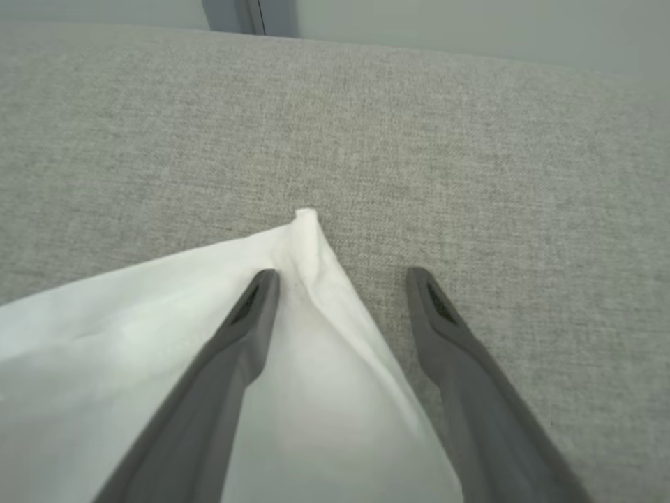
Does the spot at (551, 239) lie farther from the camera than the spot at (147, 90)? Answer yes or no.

No.

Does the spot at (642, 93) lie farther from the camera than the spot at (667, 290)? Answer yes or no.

Yes.

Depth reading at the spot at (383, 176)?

12.9 centimetres.

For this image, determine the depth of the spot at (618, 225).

12.2 centimetres.

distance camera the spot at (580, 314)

10.9 centimetres.

